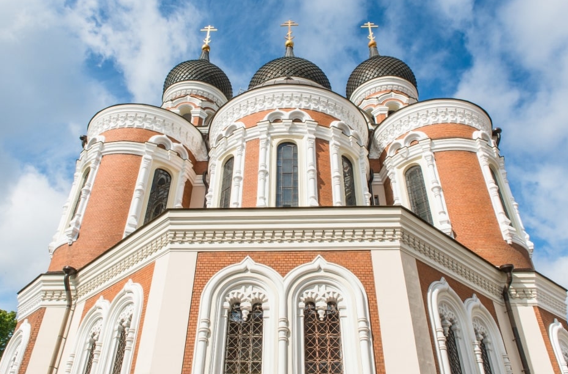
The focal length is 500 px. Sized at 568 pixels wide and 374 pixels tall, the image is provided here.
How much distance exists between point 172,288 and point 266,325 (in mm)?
1626

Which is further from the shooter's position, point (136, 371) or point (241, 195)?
point (241, 195)

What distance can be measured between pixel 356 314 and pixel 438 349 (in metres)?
1.41

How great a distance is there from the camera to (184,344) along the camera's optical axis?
7477mm

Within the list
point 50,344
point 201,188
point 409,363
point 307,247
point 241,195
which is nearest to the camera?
point 409,363

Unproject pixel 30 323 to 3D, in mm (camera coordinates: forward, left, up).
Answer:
(11157, 5571, -2999)

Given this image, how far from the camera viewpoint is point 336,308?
8050mm

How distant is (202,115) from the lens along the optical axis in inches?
852

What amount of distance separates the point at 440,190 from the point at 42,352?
10020mm

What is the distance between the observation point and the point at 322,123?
14.0 m

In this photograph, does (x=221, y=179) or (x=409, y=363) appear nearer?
(x=409, y=363)

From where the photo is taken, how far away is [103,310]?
944 centimetres

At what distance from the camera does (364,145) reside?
1495 centimetres

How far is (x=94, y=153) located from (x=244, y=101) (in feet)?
14.6

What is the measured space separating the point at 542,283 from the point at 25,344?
1129 cm

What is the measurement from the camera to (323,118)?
14161 millimetres

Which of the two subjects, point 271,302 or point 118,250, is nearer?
point 271,302

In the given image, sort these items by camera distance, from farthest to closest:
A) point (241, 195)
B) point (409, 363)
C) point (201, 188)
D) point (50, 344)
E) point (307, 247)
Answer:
point (201, 188)
point (241, 195)
point (50, 344)
point (307, 247)
point (409, 363)

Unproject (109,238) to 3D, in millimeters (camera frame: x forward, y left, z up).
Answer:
(12450, 4297, -1253)

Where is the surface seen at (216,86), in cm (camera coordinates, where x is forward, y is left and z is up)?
(2314, 309, 462)

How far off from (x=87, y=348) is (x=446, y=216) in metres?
8.69

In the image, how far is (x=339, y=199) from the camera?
1237 cm

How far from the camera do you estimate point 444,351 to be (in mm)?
7857
